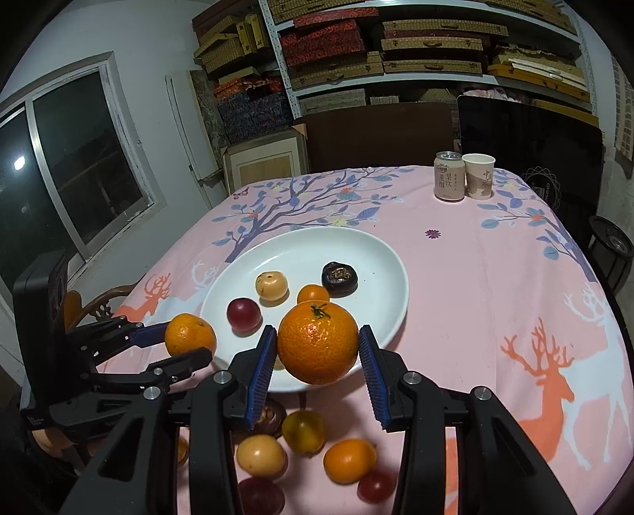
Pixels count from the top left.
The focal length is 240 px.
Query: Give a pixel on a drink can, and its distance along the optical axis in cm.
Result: x=449, y=176, 39.0 cm
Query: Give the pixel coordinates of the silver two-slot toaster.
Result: Can't see any silver two-slot toaster
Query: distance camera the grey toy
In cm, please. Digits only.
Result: No grey toy in this image
